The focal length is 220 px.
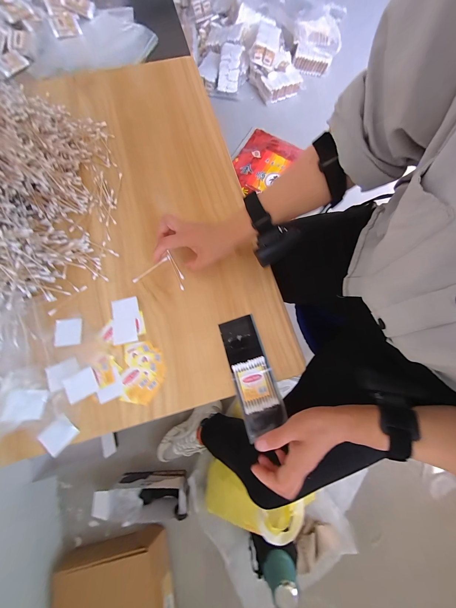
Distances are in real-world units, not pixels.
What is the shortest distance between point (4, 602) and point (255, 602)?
105.9 cm

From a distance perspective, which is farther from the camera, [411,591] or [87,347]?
[411,591]

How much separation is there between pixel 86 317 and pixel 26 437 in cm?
18.4

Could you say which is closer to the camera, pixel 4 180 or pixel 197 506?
pixel 4 180

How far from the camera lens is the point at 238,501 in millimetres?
530

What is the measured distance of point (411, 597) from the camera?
74.9cm

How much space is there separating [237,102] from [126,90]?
966 millimetres

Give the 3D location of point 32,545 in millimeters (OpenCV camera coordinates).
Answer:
(-908, 1121, 1002)

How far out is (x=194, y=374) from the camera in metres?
0.335

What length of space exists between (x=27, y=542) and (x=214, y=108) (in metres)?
2.380

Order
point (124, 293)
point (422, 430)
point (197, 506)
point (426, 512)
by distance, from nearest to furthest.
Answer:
point (422, 430), point (124, 293), point (197, 506), point (426, 512)

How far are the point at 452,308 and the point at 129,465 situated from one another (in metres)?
1.003

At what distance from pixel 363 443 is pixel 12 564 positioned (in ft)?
5.331

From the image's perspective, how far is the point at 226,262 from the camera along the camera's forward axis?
35.8 cm

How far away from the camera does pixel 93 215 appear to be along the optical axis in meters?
0.416

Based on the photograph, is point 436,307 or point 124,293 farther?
point 124,293

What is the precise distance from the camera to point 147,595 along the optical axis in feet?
2.646

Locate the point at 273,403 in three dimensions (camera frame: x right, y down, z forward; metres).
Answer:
(0.068, 0.148, 0.321)

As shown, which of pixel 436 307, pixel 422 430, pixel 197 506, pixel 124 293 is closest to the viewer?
pixel 436 307

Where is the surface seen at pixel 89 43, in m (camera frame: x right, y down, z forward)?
(-0.402, -0.755, 0.626)

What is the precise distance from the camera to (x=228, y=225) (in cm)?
33.3

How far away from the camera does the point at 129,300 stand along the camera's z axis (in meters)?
0.369

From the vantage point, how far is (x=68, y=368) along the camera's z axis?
0.333 meters
